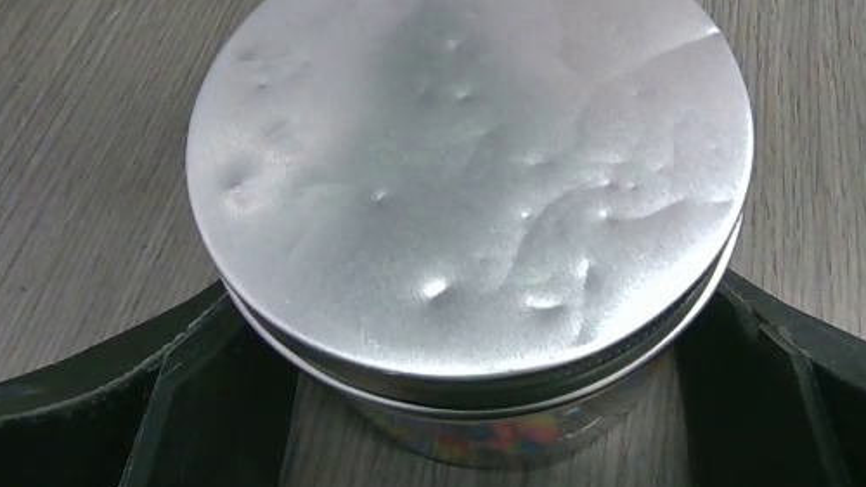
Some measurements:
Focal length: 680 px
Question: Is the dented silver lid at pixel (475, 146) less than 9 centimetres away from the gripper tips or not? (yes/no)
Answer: Yes

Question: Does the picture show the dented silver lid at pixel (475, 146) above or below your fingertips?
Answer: Above

